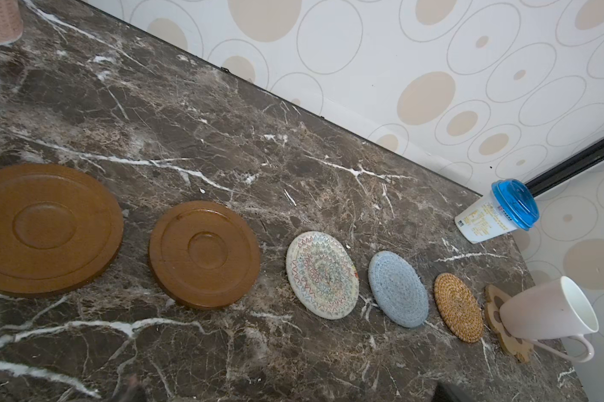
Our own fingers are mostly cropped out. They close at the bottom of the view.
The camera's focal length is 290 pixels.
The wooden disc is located 24.7 centimeters from the end effector's fingertips.
